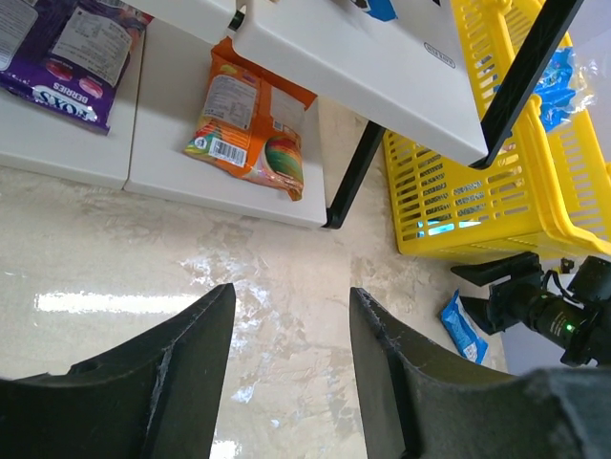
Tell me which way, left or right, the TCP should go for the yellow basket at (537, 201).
Right.
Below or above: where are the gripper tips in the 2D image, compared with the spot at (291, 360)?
Above.
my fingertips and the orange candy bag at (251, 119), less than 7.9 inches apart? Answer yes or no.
No.
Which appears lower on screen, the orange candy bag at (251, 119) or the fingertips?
The fingertips.
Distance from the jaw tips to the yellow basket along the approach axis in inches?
About 7.9 inches.
